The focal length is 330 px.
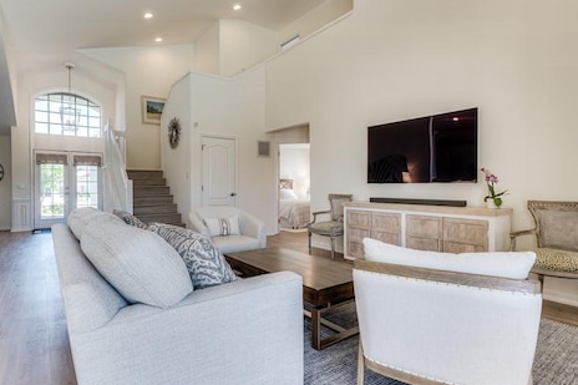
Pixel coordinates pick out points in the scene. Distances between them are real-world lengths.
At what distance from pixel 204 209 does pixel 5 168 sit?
7.04 m

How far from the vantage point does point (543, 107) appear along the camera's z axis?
133 inches

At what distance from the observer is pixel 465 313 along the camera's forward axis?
4.41 feet

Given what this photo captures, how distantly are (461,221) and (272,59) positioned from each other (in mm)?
4872

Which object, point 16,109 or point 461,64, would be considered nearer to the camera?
point 461,64

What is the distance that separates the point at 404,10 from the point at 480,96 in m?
1.61

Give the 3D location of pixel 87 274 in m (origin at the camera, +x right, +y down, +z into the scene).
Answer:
(-0.78, 0.32, 1.24)

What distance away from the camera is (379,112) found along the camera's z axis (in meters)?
4.85

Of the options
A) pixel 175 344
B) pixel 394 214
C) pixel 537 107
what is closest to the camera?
pixel 175 344

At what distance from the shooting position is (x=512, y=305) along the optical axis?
127 centimetres

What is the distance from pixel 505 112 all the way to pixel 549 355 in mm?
2454

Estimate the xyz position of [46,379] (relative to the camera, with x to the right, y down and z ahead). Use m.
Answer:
(-1.41, 1.09, 1.87)

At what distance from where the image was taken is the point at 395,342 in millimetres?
1522

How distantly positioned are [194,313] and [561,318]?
10.4ft

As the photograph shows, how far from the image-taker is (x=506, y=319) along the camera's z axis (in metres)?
1.29

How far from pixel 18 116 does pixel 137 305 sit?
8.52 metres

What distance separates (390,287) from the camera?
4.82ft

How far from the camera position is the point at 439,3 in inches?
162

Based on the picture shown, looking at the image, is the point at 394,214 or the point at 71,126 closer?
the point at 394,214

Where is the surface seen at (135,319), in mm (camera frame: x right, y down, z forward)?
(-554, 455, 1163)

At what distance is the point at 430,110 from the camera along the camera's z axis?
4284mm

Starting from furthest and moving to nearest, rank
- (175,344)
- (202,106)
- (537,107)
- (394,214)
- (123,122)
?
(123,122) > (202,106) > (394,214) > (537,107) > (175,344)

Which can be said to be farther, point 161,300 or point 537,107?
point 537,107
